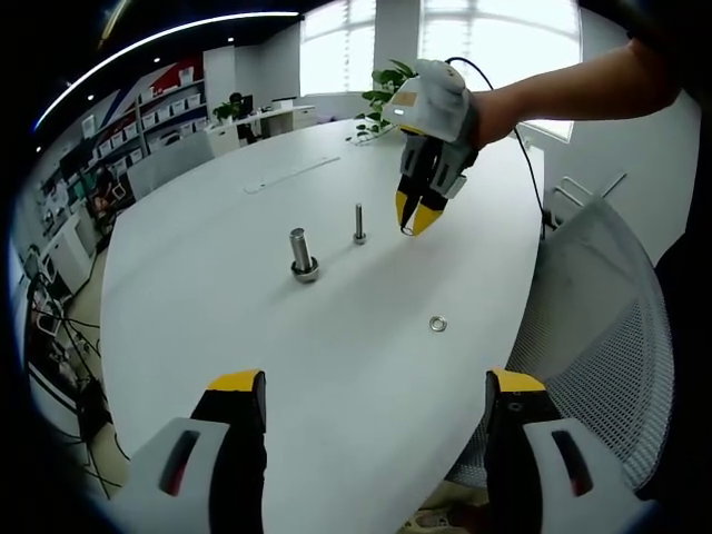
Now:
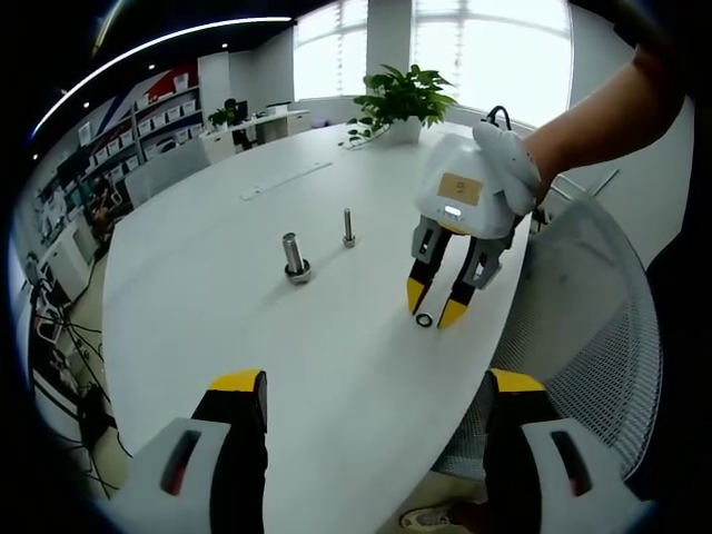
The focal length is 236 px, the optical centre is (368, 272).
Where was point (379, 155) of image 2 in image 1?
[388, 151]
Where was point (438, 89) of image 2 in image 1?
hidden
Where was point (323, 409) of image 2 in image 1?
[332, 416]
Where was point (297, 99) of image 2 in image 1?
[303, 94]
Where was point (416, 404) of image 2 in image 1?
[429, 411]
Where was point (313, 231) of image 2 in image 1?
[321, 228]
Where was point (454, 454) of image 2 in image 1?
[466, 462]
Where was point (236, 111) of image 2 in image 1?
[241, 105]
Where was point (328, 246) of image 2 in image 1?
[337, 243]
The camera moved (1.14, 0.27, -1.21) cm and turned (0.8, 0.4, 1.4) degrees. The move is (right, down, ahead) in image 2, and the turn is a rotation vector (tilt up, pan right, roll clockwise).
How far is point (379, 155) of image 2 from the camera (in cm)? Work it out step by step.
Match in image 1: (388, 151)
Lens distortion: too large to triangulate
Depth by eye ≈ 74.2 cm
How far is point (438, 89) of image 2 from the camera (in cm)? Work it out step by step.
Match in image 1: hidden, so can't triangulate
Depth by eye ≈ 74.1 cm
